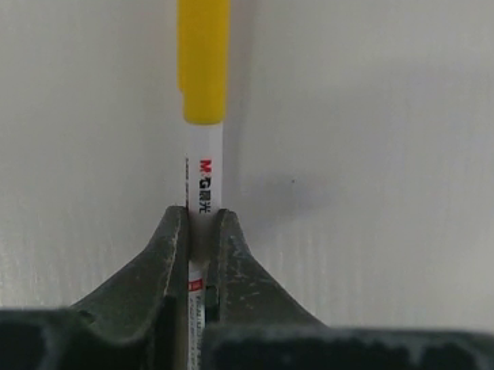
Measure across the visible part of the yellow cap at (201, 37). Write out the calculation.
Physical span ≈ 1.2 cm
Opposite edges: (178, 37), (227, 37)
Span in the image = 227 - 178 = 49 px
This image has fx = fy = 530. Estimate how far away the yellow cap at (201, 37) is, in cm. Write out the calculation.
Distance = focal length · physical span / span in the image = 530 · 1.2 / 49 = 13.0 cm
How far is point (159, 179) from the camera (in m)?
0.155
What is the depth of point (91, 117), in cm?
14.7
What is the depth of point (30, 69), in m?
0.141
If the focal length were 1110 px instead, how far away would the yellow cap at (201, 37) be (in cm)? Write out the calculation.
Distance = focal length · physical span / span in the image = 1110 · 1.2 / 49 = 27.2 cm
